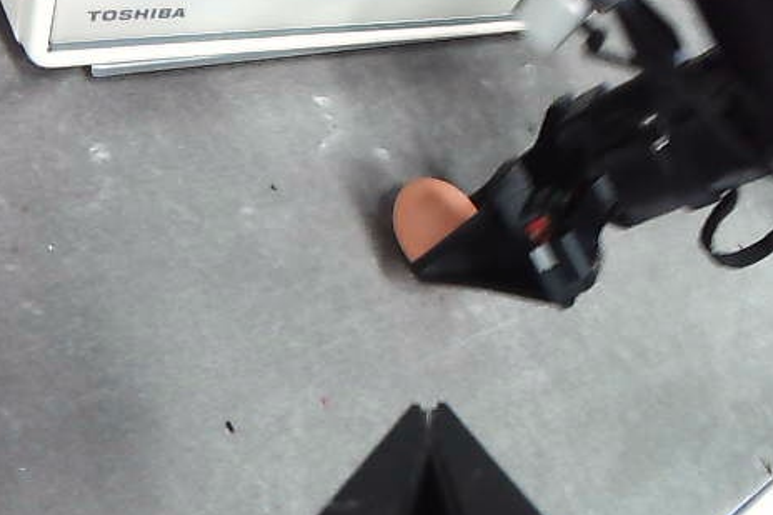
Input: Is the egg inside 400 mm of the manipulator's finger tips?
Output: yes
